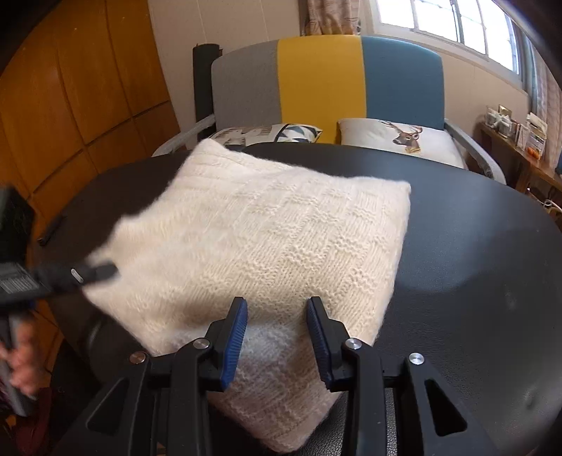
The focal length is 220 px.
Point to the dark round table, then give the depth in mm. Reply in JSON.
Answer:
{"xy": [457, 246], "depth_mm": 205}

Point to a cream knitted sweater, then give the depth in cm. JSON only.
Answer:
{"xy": [267, 232], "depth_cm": 14.0}

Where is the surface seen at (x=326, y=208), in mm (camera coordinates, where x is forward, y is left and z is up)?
(139, -32, 23)

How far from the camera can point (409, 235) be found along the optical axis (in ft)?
0.76

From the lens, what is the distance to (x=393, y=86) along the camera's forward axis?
1.966 ft

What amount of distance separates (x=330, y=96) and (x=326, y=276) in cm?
89.9

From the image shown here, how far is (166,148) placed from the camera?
73.2 cm

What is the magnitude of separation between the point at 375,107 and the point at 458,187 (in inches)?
24.27

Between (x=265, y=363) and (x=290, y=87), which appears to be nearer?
(x=265, y=363)

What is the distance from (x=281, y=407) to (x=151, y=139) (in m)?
1.51

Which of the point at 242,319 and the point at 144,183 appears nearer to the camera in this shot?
the point at 242,319

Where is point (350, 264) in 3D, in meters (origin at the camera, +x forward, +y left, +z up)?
(0.116, -0.041, -0.012)

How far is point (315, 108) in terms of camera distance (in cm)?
78.7

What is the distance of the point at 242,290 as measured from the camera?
122mm

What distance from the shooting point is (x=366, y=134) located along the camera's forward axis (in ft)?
2.08

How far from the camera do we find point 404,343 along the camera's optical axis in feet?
0.49

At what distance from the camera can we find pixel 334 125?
0.80m

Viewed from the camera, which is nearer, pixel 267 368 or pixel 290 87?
pixel 267 368

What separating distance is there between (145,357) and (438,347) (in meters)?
0.21
